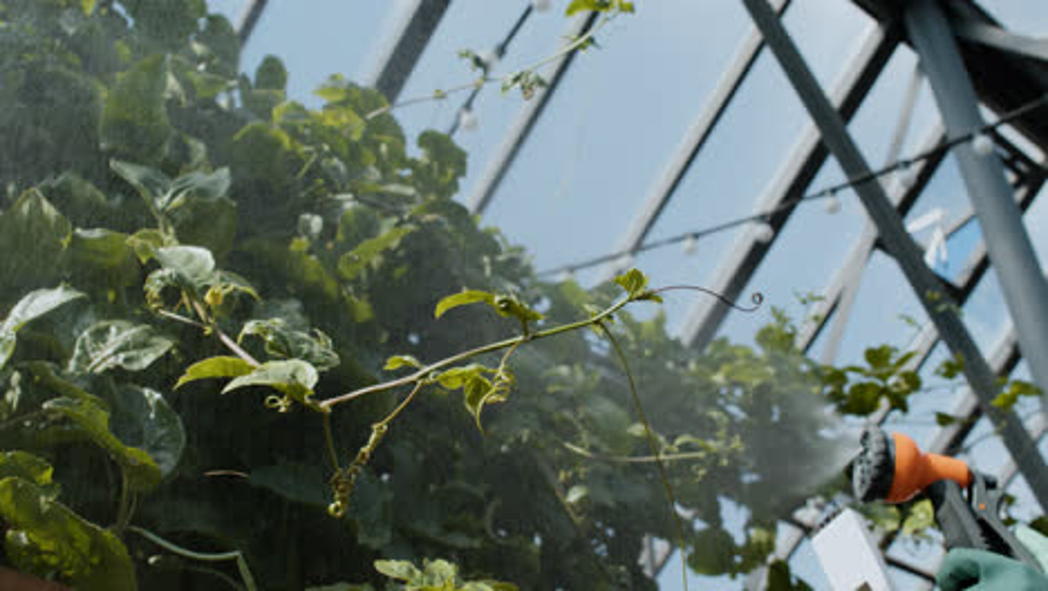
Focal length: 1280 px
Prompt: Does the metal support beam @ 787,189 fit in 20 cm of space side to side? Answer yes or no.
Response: yes

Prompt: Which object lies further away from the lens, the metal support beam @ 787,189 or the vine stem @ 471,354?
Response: the metal support beam

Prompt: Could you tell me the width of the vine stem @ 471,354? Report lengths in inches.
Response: approximately 0.2 in

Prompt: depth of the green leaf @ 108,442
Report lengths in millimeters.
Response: approximately 962 mm

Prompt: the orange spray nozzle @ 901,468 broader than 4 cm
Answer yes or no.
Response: yes

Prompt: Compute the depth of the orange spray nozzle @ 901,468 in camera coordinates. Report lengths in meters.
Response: approximately 1.195 m

